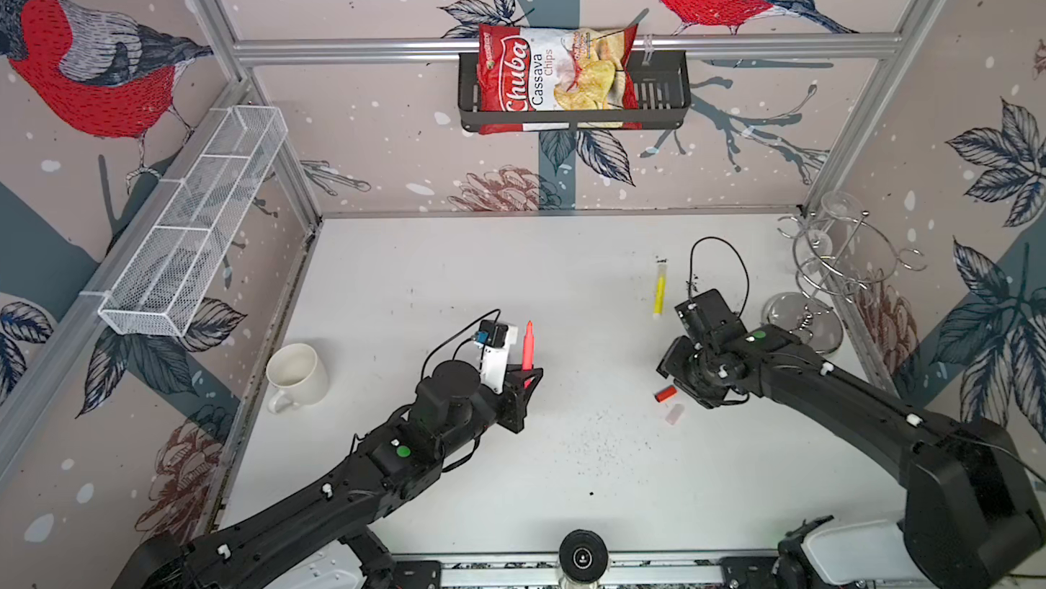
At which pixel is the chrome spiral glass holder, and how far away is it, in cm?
(843, 257), 115.2 cm
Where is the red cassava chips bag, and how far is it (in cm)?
(521, 68), 89.1 cm
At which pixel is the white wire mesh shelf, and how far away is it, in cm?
(157, 294), 70.7 cm
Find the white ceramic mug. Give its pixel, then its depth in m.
(297, 374), 0.894 m
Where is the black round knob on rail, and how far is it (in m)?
(583, 555), 0.672 m
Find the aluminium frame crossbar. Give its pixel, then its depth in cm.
(244, 49), 93.7 cm
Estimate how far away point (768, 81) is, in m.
1.036
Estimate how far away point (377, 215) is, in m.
1.256
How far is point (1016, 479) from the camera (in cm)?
44.1
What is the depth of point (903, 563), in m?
0.507
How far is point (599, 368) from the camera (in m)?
0.981
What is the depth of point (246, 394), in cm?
100.0
